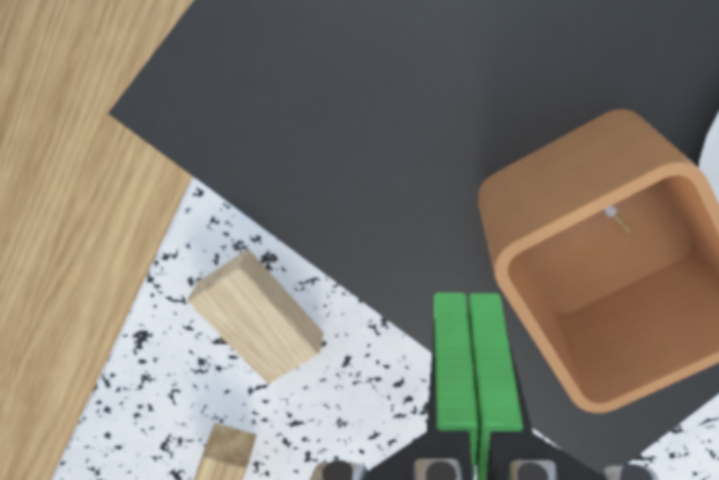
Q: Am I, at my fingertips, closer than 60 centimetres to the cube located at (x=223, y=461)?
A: Yes.
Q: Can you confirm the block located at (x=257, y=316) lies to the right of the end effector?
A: No.
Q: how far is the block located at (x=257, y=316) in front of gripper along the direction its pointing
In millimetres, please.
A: 211
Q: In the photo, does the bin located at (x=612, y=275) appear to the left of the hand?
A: No.
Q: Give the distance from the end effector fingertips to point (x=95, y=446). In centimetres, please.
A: 44.9
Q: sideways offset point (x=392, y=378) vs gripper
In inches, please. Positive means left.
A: +1.2
